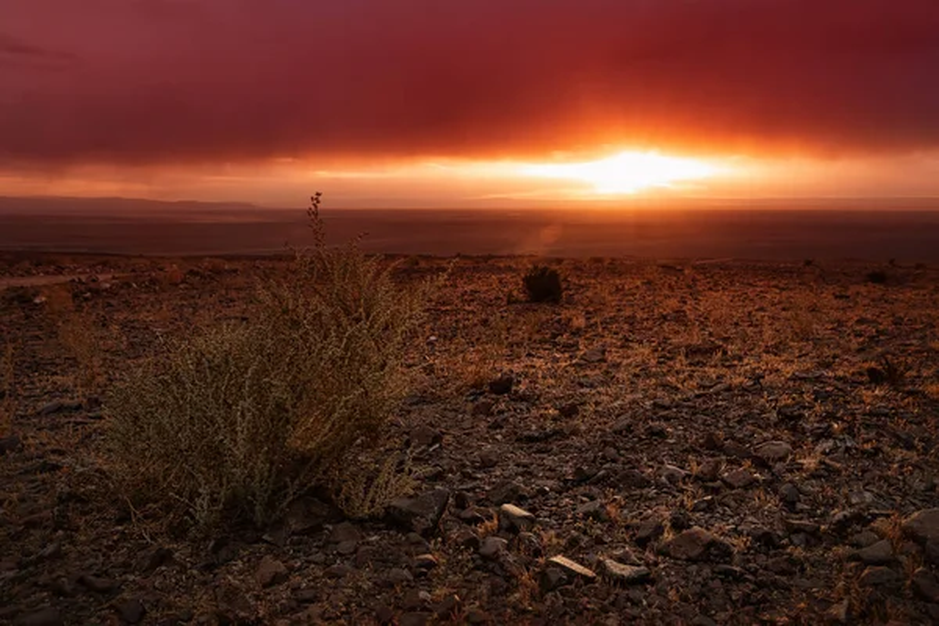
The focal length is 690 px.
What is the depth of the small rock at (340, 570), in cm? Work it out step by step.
Endpoints: (324, 571), (352, 571)
Real span: about 15.3 cm
Span in the image = 352 - 324 = 28 px
Distance = focal length * real span / span in the image = 690 * 15.3 / 28 = 377.0 cm
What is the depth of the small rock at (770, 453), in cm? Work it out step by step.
Endpoints: (752, 451), (792, 451)
Real span: about 31.0 cm
Span in the image = 792 - 752 = 40 px
Distance = focal length * real span / span in the image = 690 * 31.0 / 40 = 534.8 cm
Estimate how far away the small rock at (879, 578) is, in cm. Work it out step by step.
Endpoints: (860, 576), (899, 578)
Real span: about 20.6 cm
Span in the image = sqrt((899 - 860)^2 + (578 - 576)^2) = 39 px
Distance = focal length * real span / span in the image = 690 * 20.6 / 39 = 364.5 cm
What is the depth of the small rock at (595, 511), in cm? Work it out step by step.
Endpoints: (576, 510), (609, 515)
Real span: about 22.6 cm
Span in the image = sqrt((609 - 576)^2 + (515 - 510)^2) = 33 px
Distance = focal length * real span / span in the image = 690 * 22.6 / 33 = 472.5 cm
